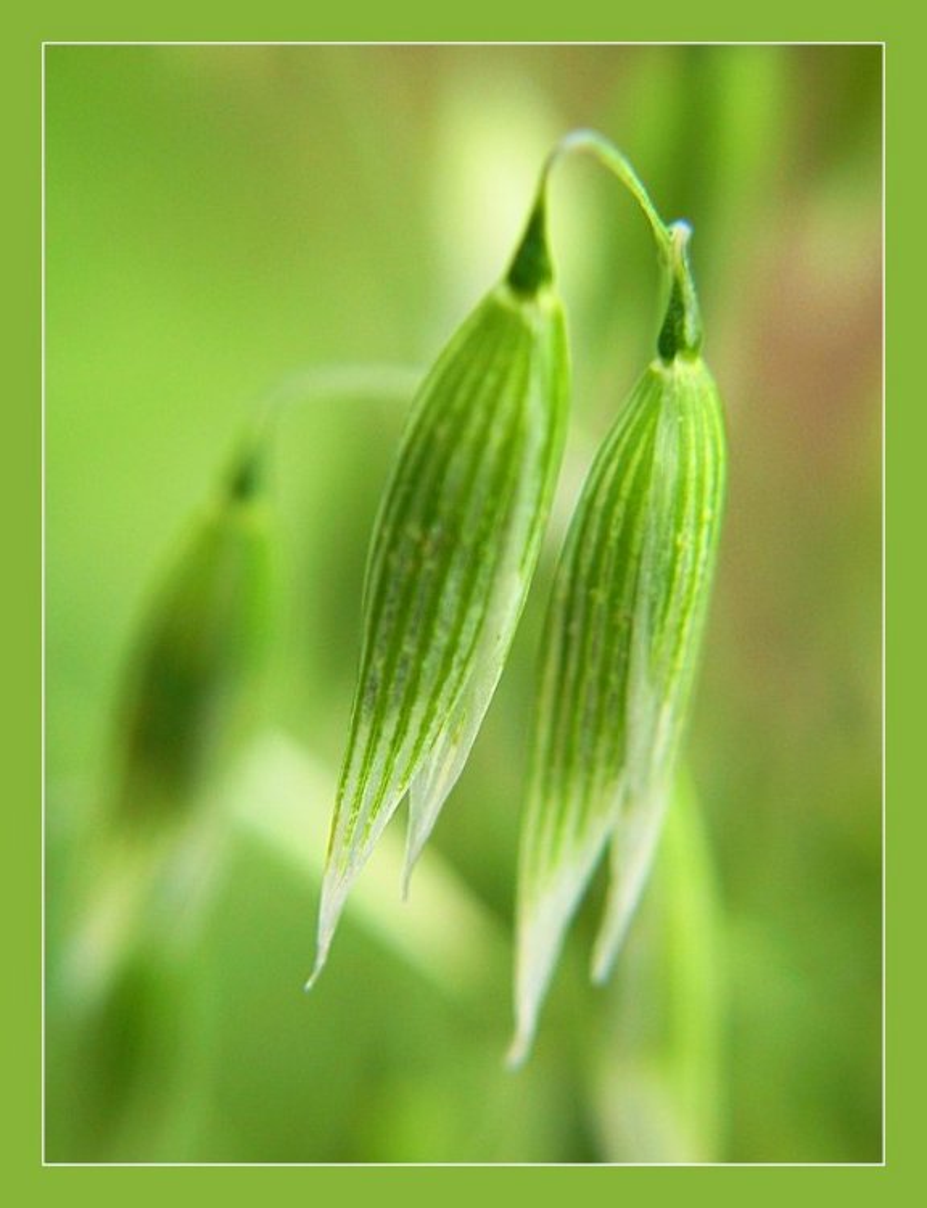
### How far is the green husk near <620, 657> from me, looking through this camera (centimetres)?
Somewhere near 9.3 centimetres.

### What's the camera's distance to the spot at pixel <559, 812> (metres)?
Looks like 0.097 metres.

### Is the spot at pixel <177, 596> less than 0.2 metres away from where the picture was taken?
yes

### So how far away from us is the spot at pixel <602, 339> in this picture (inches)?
Around 5.2 inches.

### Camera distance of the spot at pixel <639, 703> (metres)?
Depth: 0.094 metres.

